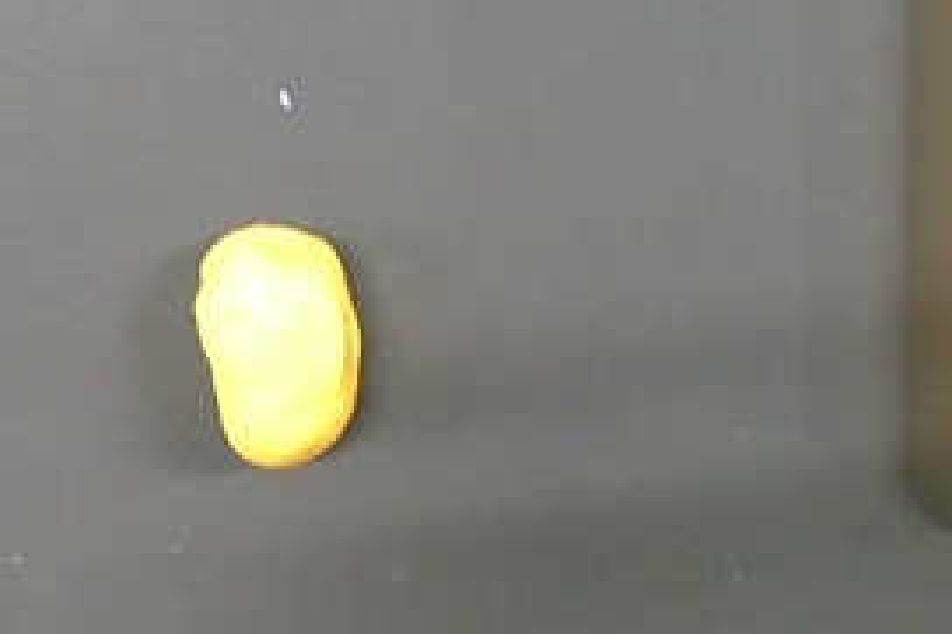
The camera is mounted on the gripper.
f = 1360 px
Input: Is there more horizontal room between the potato and the left edge of the photo than between it and the right edge?
Output: No
Input: Would rotating the camera to the left push the potato further from the centre of view?
Output: No
